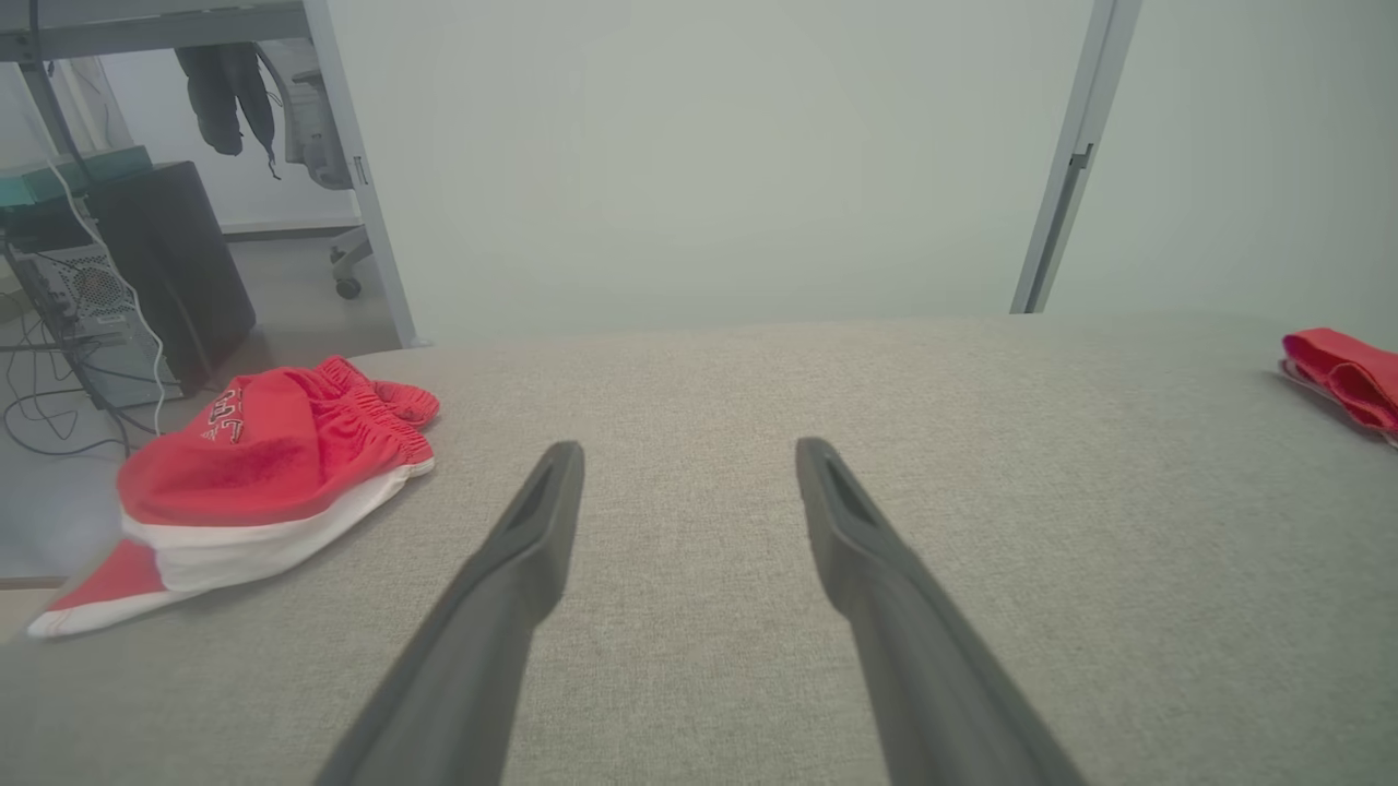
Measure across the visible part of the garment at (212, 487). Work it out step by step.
Actual span ≈ 8.0 cm
Opposite edges: (172, 433), (275, 573)
Span in pixels = √((275 - 172)² + (573 - 433)²) = 174 px
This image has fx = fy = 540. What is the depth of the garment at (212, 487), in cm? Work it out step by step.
Depth = focal length × actual span / span in pixels = 540 × 8.0 / 174 = 24.8 cm
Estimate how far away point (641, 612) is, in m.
0.241
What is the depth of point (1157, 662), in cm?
22.1
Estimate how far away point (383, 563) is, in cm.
26.7
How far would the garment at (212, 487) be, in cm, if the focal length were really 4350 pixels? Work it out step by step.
Depth = focal length × actual span / span in pixels = 4350 × 8.0 / 174 = 200.0 cm
